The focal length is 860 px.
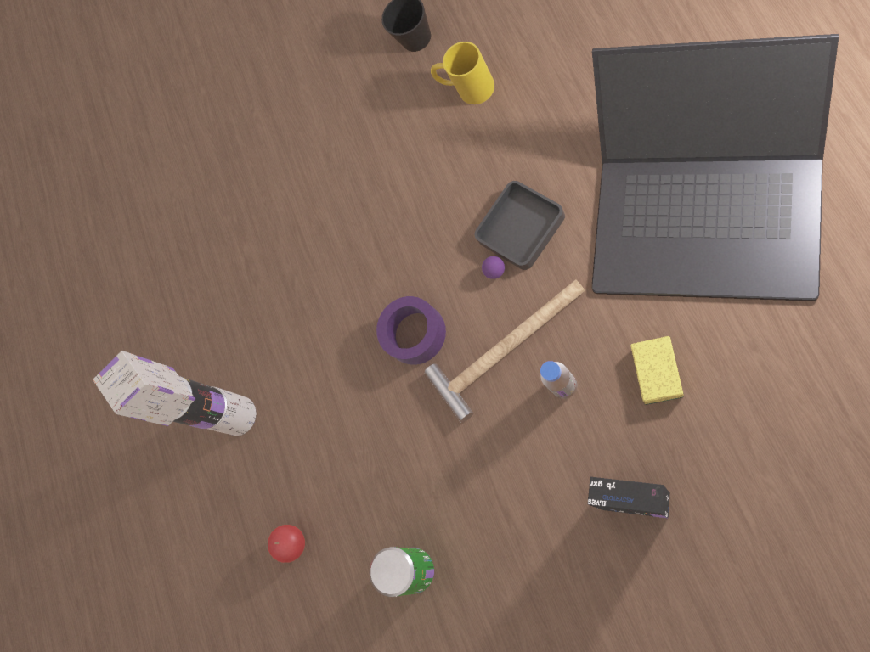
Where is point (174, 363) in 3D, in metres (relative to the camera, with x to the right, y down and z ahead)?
(-0.508, 0.074, 1.679)

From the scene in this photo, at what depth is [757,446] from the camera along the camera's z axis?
4.316ft

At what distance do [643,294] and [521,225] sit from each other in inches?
9.90

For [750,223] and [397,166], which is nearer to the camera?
[750,223]

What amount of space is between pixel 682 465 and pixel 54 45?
5.481 feet

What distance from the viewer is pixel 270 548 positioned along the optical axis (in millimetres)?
1463

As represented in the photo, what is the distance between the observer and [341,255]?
5.325 ft

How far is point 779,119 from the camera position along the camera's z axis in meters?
1.346

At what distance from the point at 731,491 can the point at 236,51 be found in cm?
131.1

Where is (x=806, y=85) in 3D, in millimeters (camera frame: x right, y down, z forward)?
(559, -362, 1294)

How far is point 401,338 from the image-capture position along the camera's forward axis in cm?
154.3

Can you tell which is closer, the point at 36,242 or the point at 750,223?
the point at 750,223

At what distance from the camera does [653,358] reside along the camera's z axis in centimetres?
136.5

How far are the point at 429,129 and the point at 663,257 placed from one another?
0.512 metres

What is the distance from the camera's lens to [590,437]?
1397mm

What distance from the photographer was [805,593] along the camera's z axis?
4.090ft

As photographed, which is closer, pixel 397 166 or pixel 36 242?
pixel 397 166

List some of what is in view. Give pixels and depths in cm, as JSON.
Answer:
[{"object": "box", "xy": [144, 389], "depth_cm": 127.2}, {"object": "can", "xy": [401, 571], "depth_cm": 132.6}]
